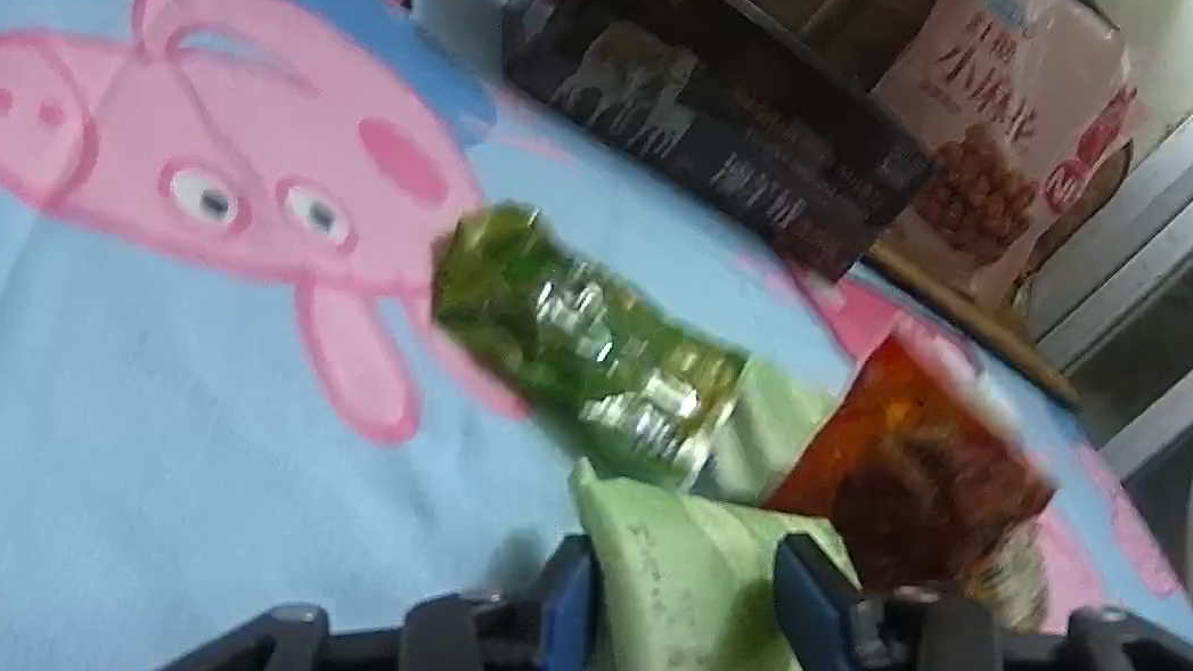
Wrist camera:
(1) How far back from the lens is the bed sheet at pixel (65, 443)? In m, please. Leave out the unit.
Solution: 0.108
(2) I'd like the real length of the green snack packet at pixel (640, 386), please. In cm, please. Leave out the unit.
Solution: 8.7
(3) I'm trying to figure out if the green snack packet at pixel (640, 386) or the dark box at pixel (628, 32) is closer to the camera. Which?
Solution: green snack packet
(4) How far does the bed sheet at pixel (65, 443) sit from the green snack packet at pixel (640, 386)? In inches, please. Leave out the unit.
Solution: 5.6
